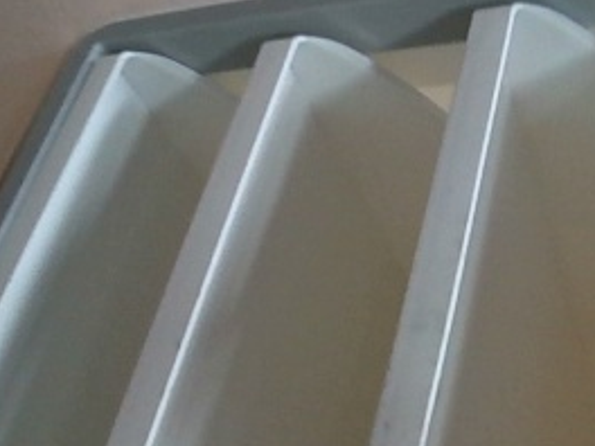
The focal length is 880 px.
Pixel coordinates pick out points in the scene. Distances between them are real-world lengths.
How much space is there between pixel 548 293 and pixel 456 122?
0.262ft

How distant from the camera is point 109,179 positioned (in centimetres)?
28.9

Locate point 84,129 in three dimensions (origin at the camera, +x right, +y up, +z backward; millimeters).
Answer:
(-66, 28, -285)

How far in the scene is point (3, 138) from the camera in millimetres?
292

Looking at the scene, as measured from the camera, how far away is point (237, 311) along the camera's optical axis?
0.230m

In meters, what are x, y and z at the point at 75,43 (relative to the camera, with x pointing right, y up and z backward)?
(-0.077, 0.062, -0.322)

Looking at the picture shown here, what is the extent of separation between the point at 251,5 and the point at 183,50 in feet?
0.095

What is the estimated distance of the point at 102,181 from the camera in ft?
0.939

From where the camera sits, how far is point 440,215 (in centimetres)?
21.4

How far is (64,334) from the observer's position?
266mm

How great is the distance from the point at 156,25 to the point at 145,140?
0.039 m

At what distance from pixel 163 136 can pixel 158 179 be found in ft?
0.049

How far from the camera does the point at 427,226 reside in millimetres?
213

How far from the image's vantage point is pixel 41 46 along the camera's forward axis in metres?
0.309

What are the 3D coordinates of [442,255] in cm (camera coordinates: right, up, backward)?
(3.5, -0.8, -20.6)

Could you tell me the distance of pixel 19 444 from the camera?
24.9 centimetres

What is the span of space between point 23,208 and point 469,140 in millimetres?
137
